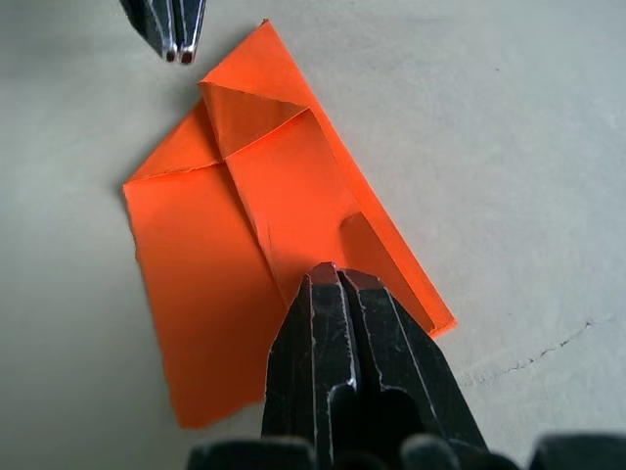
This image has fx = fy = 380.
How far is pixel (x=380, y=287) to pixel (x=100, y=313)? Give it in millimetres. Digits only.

69

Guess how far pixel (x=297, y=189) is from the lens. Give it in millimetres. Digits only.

121

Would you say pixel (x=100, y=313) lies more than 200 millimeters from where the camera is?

No

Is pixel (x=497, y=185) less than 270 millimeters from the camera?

Yes

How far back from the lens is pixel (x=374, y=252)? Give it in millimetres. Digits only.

112

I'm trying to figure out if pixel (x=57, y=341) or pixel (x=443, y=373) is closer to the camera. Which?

pixel (x=443, y=373)

